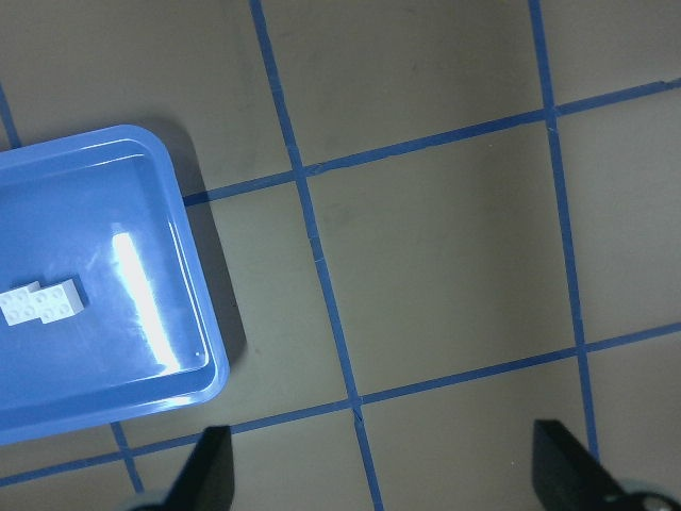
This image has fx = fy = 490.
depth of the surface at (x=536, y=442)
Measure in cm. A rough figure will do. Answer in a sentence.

The range from the camera to the surface at (x=536, y=442) is 14 cm.

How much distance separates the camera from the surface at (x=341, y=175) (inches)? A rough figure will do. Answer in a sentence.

The distance between the lens and the surface at (x=341, y=175) is 18 in.

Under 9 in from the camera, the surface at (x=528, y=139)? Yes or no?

No

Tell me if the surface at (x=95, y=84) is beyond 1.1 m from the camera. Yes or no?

No

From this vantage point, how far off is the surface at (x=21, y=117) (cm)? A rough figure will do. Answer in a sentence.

From the viewpoint of this photo, the surface at (x=21, y=117) is 45 cm away.

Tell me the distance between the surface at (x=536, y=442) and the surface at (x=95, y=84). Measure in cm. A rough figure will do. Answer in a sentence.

The vector from the surface at (x=536, y=442) to the surface at (x=95, y=84) has a length of 46 cm.

